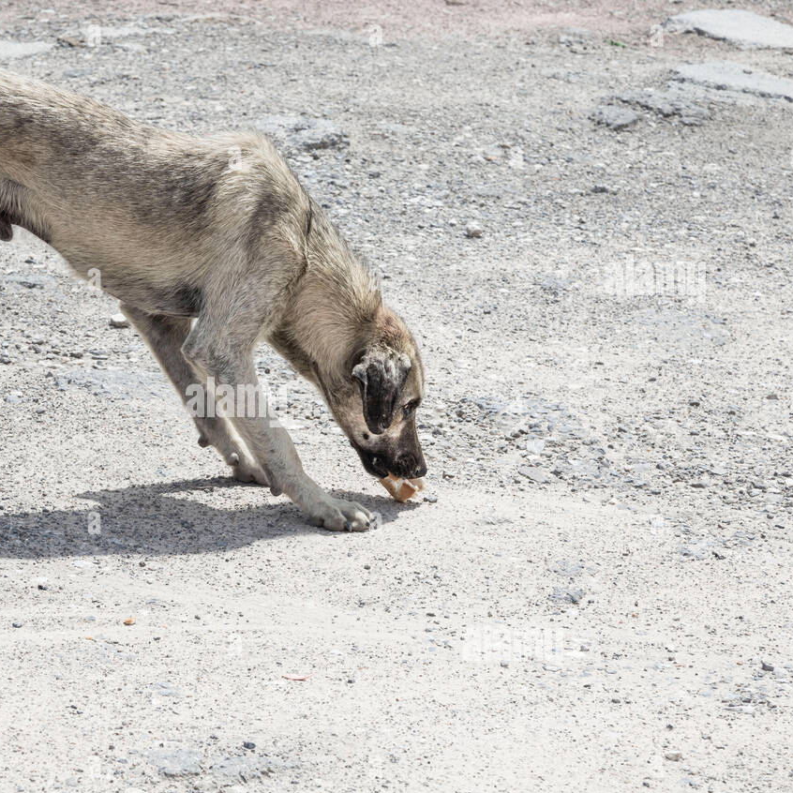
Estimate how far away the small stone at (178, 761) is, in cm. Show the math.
Edges: (148, 761), (201, 762)
Physical size ≈ 17.5 cm
Apparent size = √((201 - 148)² + (762 - 761)²) = 53 px
Focal length ≈ 1320 px
Distance from the camera = focal length × physical size / apparent size = 1320 × 17.5 / 53 = 435.8 cm
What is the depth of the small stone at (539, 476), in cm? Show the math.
Edges: (520, 466), (551, 482)
Physical size ≈ 18.9 cm
Apparent size = √((551 - 520)² + (482 - 466)²) = 35 px
Distance from the camera = focal length × physical size / apparent size = 1320 × 18.9 / 35 = 712.8 cm
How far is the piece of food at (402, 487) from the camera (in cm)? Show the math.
Edges: (379, 482), (424, 487)
Physical size ≈ 23.2 cm
Apparent size = √((424 - 379)² + (487 - 482)²) = 45 px
Distance from the camera = focal length × physical size / apparent size = 1320 × 23.2 / 45 = 680.5 cm
